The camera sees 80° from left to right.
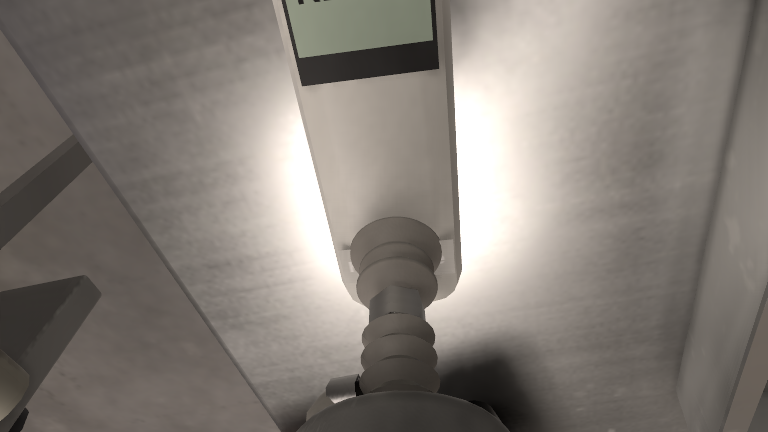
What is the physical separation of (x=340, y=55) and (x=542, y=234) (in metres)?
0.166

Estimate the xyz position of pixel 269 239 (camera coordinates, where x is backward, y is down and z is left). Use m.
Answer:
(-0.230, 0.012, 0.057)

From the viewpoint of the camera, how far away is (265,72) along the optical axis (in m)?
0.181

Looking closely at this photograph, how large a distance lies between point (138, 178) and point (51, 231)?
55.79 inches

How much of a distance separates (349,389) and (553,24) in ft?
0.489

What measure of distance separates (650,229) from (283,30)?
20.6 cm

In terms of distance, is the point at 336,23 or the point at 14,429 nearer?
the point at 336,23

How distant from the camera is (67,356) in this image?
167.4cm

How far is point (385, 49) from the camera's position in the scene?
0.304 feet

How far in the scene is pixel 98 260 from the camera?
1.404 m

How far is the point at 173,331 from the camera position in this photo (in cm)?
159.3

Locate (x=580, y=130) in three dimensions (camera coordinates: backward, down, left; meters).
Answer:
(-0.195, -0.036, -0.083)

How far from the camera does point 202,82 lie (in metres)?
0.184

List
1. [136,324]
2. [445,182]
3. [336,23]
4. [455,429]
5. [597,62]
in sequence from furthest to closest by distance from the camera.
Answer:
[136,324] → [597,62] → [445,182] → [336,23] → [455,429]

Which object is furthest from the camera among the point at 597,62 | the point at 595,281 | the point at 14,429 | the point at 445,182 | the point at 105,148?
the point at 14,429

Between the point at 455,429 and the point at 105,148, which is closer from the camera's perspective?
the point at 455,429

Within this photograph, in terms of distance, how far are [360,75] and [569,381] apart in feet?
0.899

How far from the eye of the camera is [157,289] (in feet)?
4.841

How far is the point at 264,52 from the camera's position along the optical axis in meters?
0.177

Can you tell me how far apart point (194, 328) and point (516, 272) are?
5.129 ft

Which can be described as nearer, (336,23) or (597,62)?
(336,23)

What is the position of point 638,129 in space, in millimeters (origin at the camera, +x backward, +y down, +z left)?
(-195, -37, -108)

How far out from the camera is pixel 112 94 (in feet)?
0.612
